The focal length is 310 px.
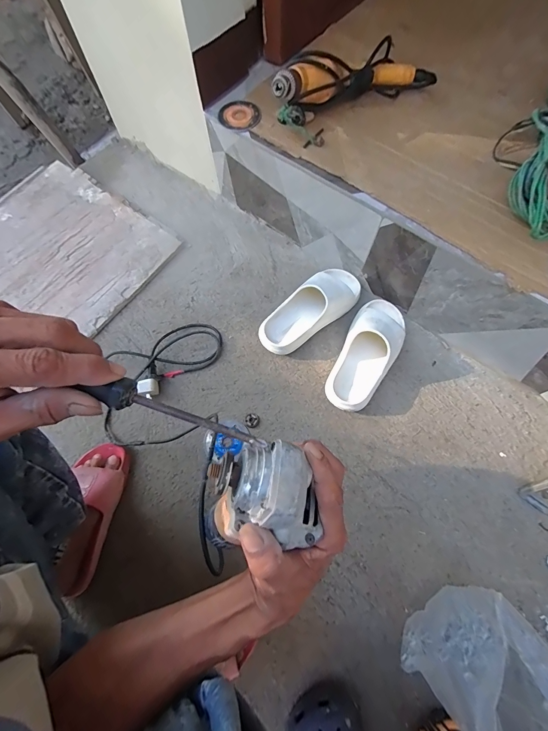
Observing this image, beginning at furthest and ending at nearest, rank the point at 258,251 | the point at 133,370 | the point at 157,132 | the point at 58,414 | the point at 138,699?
the point at 157,132
the point at 258,251
the point at 133,370
the point at 138,699
the point at 58,414

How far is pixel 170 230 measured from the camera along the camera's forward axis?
2.622 ft

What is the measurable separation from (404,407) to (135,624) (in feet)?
1.807

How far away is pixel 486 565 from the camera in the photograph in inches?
21.44

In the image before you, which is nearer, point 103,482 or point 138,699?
point 138,699

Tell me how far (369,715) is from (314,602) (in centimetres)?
15.8

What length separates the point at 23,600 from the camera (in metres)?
0.272

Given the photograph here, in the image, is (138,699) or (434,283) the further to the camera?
(434,283)

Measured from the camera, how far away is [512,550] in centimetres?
55.0

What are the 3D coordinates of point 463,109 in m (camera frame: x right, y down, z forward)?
(0.377, -0.511, 0.625)

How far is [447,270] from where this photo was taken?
55.1 cm

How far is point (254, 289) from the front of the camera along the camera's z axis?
0.741 meters

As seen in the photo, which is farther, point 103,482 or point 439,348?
point 439,348

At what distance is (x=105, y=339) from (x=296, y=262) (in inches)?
18.75

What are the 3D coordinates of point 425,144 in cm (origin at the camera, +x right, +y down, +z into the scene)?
(29.1, -42.5, 60.2)

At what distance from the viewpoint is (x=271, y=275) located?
0.750m

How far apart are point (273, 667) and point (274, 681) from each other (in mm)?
17

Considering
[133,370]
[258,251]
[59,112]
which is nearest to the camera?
[133,370]

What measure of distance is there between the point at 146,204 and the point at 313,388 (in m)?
0.661

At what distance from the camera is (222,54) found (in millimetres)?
607

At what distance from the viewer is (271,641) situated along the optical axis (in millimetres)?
510

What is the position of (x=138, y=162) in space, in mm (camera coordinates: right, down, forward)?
(-379, -568, 880)

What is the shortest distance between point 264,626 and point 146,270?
0.720m
